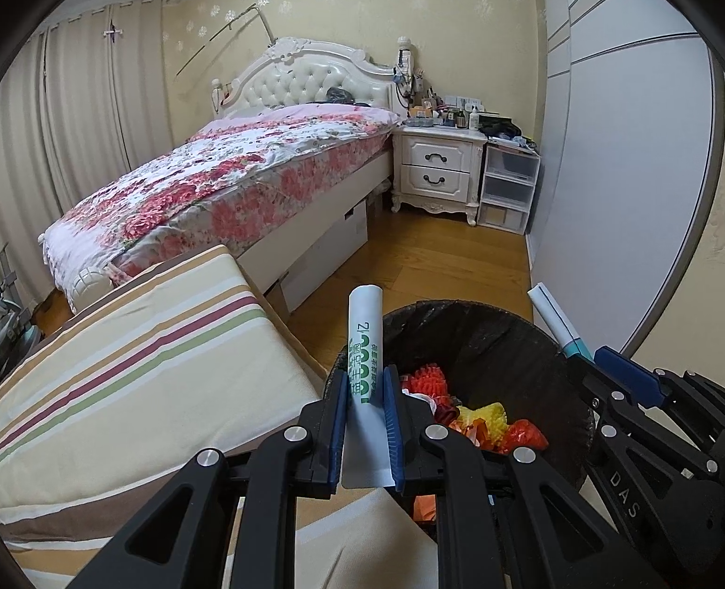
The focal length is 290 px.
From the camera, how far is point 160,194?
22.45 inches

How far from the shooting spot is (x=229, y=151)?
0.873 m

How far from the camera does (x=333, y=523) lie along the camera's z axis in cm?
11.0

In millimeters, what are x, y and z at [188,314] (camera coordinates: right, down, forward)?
(-160, 17, 229)

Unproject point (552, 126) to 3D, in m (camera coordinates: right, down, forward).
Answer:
(0.950, -0.859, 1.022)

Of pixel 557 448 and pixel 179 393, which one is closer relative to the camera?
pixel 179 393

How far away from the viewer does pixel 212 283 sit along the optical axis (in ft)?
0.855

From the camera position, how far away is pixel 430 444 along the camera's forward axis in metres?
0.070

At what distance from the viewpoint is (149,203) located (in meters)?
0.528

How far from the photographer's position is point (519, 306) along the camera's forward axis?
1107 mm

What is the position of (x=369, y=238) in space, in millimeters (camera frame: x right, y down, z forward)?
(38, -307, 1558)

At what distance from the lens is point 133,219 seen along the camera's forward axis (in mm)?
463

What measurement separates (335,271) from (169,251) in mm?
879

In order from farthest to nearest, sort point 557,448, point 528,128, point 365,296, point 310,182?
1. point 528,128
2. point 310,182
3. point 557,448
4. point 365,296

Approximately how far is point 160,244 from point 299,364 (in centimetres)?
50.0

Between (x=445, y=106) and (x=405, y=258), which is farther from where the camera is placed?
(x=445, y=106)

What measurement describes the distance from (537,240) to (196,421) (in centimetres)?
156.3

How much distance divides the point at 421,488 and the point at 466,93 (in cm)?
210.7

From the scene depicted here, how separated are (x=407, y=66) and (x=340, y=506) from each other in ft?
6.881

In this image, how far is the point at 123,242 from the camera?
42.5 centimetres

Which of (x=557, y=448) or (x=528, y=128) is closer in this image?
(x=557, y=448)

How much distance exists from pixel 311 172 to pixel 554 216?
3.174 feet

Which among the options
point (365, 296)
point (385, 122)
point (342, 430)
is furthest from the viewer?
point (385, 122)
